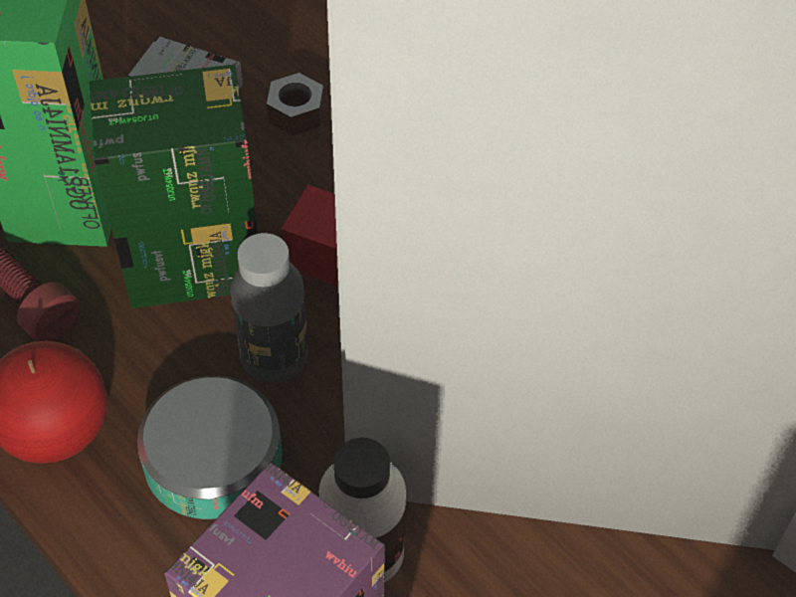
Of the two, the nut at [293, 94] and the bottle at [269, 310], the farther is the nut.
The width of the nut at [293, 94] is 41 mm.
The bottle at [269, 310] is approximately 43 mm in width.
